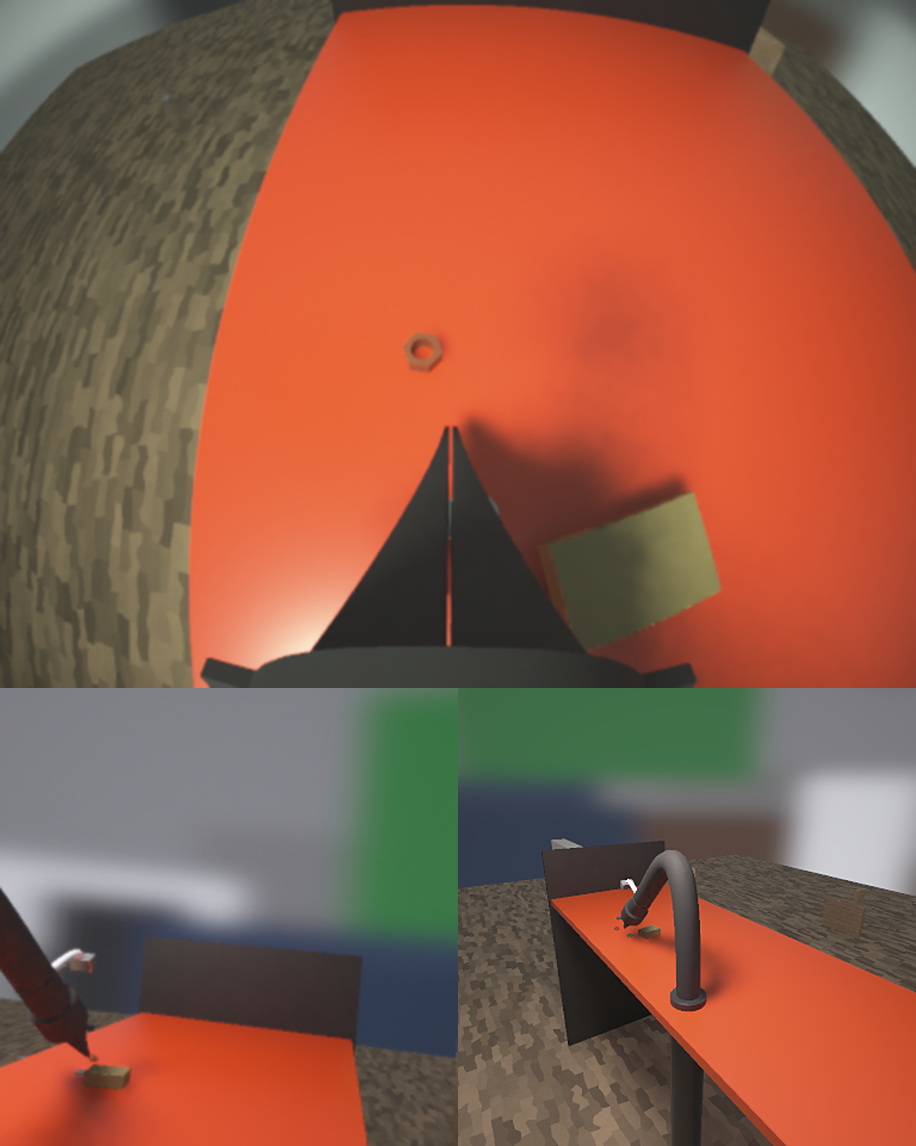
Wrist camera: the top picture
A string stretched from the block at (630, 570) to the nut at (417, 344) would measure 13 cm.
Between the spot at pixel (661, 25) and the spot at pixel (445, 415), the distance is 61 cm.
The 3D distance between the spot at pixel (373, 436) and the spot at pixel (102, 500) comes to 132 cm.
